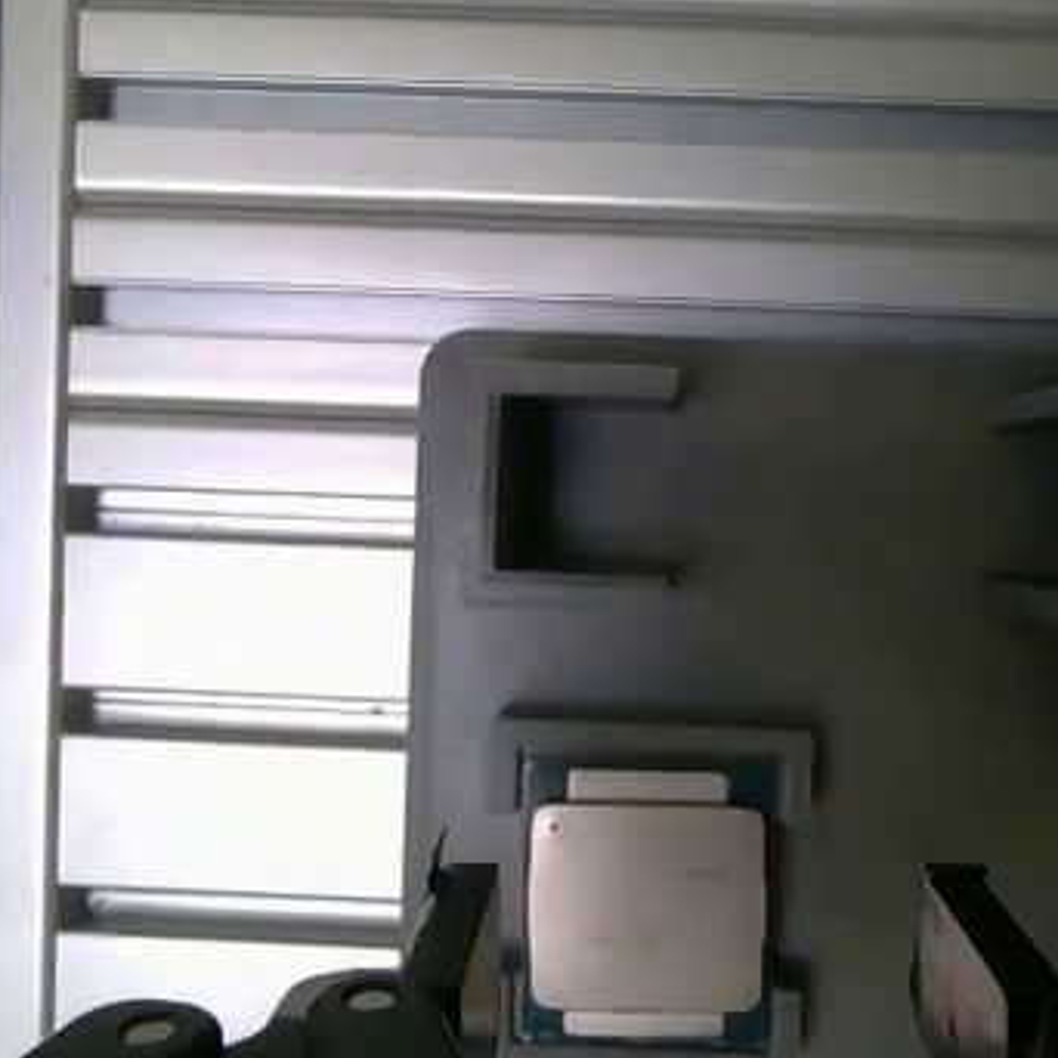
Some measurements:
How much is the width of the small square silvery-grey cpu? Give it in inches. Digits only.
=> 1.7
